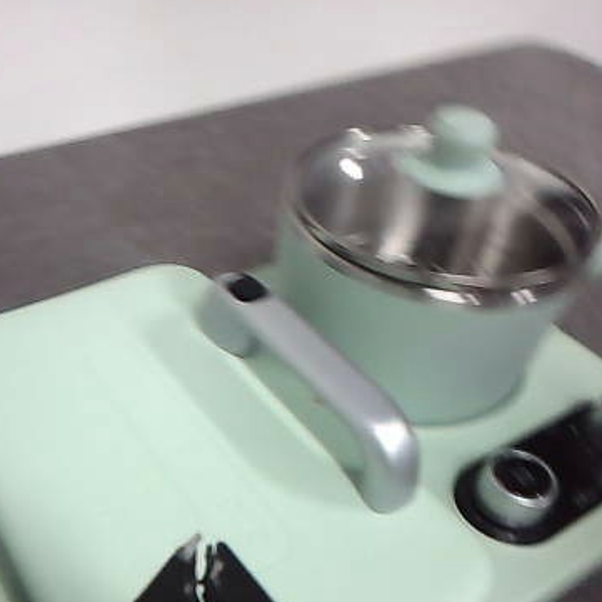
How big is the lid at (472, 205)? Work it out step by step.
Real span ≈ 15.5 cm
Edge pixels: (297, 165), (598, 234)
Apparent span = sqrt((598 - 297)^2 + (234 - 165)^2) = 309 px
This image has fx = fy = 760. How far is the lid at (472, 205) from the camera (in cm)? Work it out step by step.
Distance = focal length * real span / apparent span = 760 * 15.5 / 309 = 38.1 cm
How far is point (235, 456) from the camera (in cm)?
33.6
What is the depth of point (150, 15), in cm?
69.2
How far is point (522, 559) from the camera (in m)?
0.34
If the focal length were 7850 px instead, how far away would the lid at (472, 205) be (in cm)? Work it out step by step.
Distance = focal length * real span / apparent span = 7850 * 15.5 / 309 = 393.8 cm
